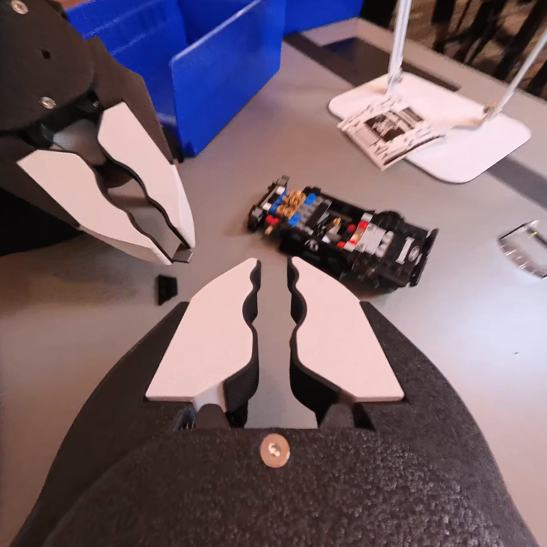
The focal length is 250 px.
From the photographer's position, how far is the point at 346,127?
33.5cm

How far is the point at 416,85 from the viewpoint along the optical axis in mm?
385

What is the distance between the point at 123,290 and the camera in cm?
22.6

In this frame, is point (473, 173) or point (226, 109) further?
point (226, 109)

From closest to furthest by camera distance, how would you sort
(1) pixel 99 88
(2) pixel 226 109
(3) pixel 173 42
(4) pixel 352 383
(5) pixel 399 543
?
(5) pixel 399 543, (4) pixel 352 383, (1) pixel 99 88, (2) pixel 226 109, (3) pixel 173 42

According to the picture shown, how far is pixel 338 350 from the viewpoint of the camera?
0.075 metres

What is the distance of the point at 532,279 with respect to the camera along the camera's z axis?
0.218 m

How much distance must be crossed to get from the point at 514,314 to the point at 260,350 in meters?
0.211

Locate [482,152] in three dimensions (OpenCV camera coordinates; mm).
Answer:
(254, -147, 302)

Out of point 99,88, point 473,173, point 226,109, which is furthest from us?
point 226,109

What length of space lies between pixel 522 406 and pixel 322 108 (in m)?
0.403

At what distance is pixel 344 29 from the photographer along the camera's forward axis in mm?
518

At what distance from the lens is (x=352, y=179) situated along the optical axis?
0.956 ft

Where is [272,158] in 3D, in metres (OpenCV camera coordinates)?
(-0.002, -0.145, 0.314)

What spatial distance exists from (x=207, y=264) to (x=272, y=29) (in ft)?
1.212

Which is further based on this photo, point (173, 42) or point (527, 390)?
point (173, 42)

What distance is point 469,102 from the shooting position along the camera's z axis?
0.356 meters

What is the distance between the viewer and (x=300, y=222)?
229 millimetres

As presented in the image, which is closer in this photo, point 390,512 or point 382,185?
point 390,512

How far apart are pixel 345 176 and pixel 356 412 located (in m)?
0.283

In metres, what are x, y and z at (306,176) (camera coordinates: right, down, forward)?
(0.039, -0.116, 0.296)

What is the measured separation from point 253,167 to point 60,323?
252mm

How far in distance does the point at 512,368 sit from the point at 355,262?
5.40 inches
